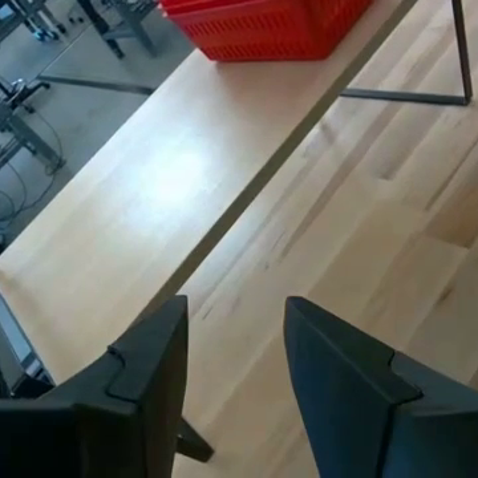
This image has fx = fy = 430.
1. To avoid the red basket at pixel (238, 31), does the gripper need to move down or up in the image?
down
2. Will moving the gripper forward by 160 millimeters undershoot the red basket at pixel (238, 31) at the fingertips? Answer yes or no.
yes
